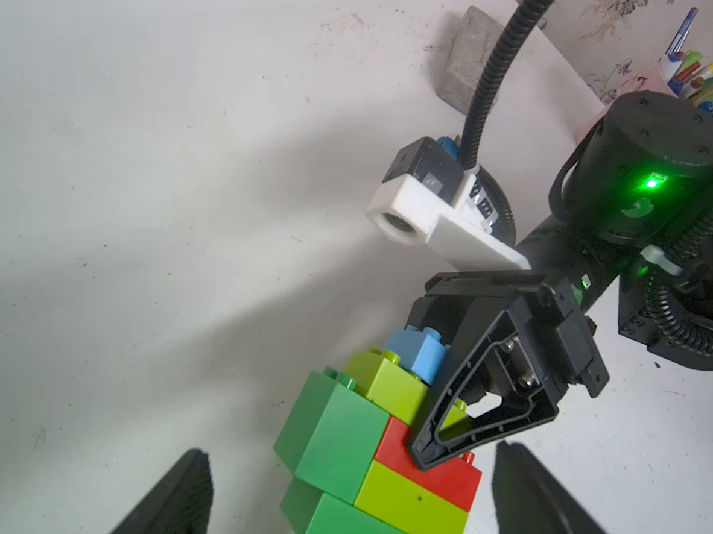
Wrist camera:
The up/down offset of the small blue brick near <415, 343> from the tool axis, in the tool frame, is 1.8 inches down.
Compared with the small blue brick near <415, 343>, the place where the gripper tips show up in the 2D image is lower.
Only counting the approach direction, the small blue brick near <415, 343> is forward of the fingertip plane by 3.7 inches.
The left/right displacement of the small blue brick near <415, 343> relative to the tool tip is 1.1 inches right.
